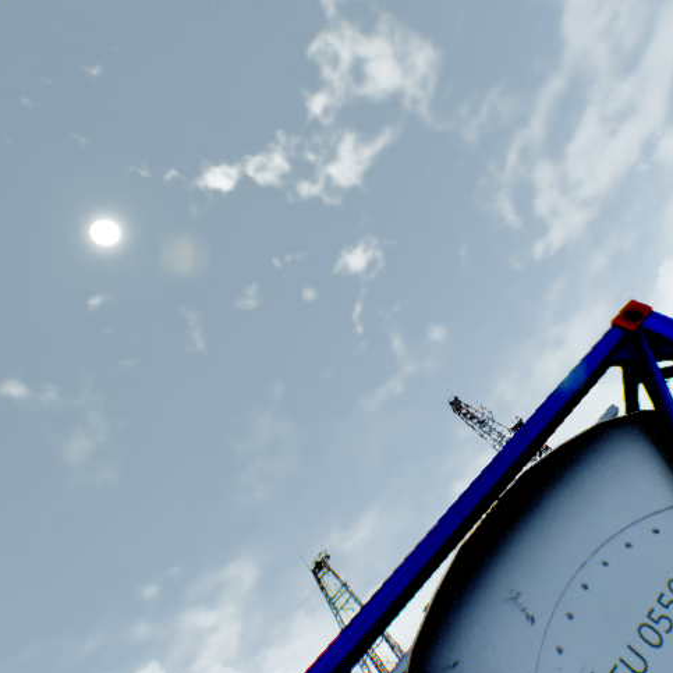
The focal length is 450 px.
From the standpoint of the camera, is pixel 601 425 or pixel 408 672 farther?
pixel 601 425

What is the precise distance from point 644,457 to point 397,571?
1399 mm

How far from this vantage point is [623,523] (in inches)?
82.0

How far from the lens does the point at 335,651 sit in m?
2.17

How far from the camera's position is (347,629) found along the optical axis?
2199mm

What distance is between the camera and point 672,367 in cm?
262

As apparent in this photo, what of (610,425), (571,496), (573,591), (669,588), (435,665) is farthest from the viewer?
(610,425)

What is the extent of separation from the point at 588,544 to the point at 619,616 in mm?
304

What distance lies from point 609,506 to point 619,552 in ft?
0.72

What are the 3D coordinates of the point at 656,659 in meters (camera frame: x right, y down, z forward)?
(1.24, 1.24, 1.72)

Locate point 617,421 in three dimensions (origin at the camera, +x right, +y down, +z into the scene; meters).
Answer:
(1.63, 0.48, 2.50)

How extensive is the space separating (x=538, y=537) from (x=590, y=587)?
0.30 metres

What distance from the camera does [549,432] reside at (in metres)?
2.50

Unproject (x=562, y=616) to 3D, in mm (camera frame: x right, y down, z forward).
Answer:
(999, 1220, 1968)

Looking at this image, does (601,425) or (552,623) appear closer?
(552,623)

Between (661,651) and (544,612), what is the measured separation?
17.2 inches

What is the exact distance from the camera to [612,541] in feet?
6.74

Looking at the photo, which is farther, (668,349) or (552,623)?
(668,349)

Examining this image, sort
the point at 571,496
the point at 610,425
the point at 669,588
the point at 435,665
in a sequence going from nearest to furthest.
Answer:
the point at 669,588 < the point at 435,665 < the point at 571,496 < the point at 610,425

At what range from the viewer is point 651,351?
7.93 ft

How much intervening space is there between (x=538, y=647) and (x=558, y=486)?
29.3 inches

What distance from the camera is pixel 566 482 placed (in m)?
2.36

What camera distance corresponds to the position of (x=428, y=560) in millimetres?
2238
